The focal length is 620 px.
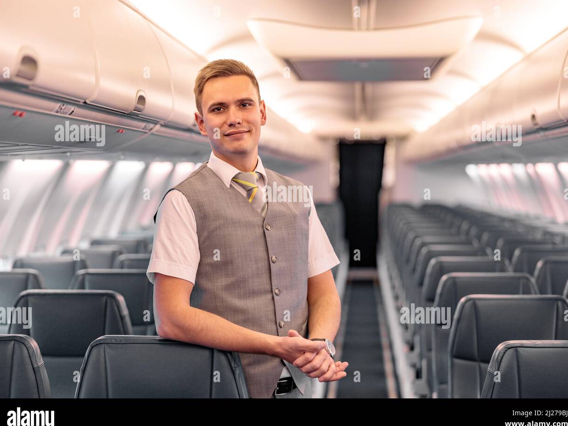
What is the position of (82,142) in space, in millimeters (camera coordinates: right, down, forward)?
(-1220, -426, 3761)

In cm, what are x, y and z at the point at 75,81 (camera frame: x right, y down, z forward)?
(-94, -59, 281)

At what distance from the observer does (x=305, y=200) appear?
228 cm

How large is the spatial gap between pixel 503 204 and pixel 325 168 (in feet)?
18.4

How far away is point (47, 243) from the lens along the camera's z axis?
870 cm

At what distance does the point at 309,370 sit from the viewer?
6.51 ft

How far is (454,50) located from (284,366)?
4595 mm

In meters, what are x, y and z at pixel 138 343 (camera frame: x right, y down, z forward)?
(-0.48, 0.43, 2.04)

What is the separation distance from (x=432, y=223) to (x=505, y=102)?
3.82 meters

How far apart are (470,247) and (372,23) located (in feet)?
7.25

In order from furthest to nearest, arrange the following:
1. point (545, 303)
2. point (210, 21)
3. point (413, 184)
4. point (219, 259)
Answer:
point (413, 184), point (210, 21), point (545, 303), point (219, 259)

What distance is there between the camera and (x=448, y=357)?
137 inches

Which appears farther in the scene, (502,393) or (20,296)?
(20,296)

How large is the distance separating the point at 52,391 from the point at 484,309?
2.33m

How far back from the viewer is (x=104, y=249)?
6133 mm

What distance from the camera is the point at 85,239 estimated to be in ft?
32.4

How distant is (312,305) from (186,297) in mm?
581

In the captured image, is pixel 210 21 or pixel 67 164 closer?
pixel 210 21

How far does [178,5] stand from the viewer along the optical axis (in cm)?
460

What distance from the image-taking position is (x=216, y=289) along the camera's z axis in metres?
2.07

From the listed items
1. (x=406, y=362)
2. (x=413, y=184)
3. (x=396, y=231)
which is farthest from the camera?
(x=413, y=184)

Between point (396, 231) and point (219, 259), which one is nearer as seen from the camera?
point (219, 259)

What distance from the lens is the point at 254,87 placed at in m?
2.16
